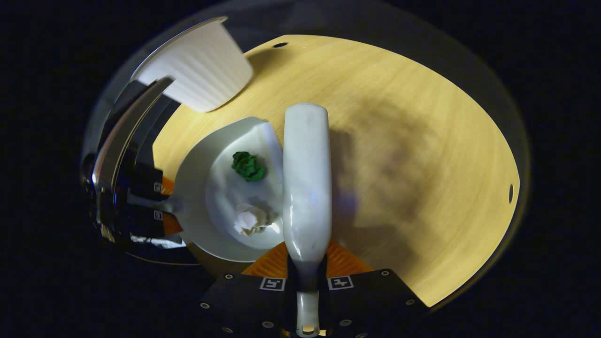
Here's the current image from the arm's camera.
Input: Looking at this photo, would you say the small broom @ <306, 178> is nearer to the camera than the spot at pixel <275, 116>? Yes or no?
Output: Yes
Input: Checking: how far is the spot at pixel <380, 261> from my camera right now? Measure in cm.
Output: Maybe 16.4 cm.
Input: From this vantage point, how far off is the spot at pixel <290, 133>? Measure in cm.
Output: About 11.4 cm from the camera.
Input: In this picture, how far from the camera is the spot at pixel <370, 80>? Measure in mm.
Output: Estimated at 203 mm.
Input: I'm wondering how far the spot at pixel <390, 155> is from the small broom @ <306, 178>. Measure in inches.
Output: Estimated: 5.9 in.
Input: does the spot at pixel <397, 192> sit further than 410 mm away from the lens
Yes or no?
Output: No
